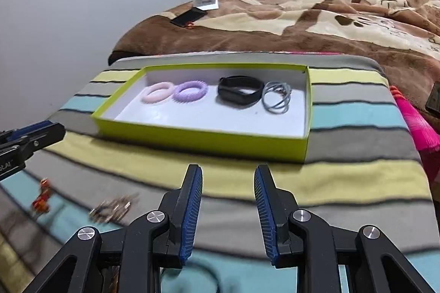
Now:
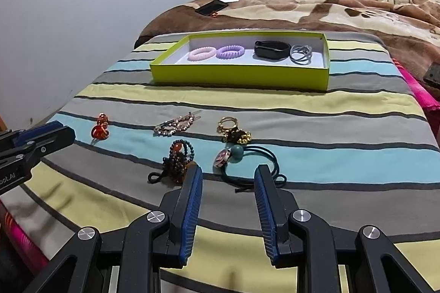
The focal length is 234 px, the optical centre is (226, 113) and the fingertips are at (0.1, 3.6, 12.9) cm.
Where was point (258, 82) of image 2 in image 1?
[215, 147]
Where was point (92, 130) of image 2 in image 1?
[34, 202]
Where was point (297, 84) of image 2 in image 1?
[264, 154]
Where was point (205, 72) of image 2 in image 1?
[150, 131]
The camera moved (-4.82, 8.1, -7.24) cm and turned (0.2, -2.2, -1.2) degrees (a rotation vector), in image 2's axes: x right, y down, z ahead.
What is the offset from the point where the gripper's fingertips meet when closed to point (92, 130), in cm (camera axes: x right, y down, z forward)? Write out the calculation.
Same point in image 1: (34, 202)
Lens distortion: too large to triangulate
Depth ≈ 27.7 cm
Right of the camera ≈ -18.0 cm
Down from the camera ≈ 2.3 cm
Offset = (right, down, depth) − fingertips = (-18.0, 2.3, 27.7) − (0.1, 3.6, 12.9) = (-18.1, -1.3, 14.8) cm
Would closing now pinch that exact spot? no
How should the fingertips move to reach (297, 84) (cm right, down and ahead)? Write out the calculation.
Same point in image 1: (264, 154)
Lens distortion: small
Without the rotation = (264, 154) rotated by (-0.2, 2.2, 1.2) degrees = (272, 156)
Disparity in y = 156 − 84 = 72 px
Pixels from centre = 156 − 113 = 43 px
Depth = (focal length × move down − pixels from centre × move ahead) / disparity = (234 × 8.1 − 43 × (-7.24)) / 72 = (1895.4 − (-311.32)) / 72 = 2206.72 / 72 = 30.6 cm
Right of the camera ≈ 9.7 cm
Down from the camera ≈ -4.0 cm
Offset = (right, down, depth) − fingertips = (9.7, -4.0, 30.6) − (0.1, 3.6, 12.9) = (9.6, -7.6, 17.7) cm
Would closing now pinch that exact spot? no
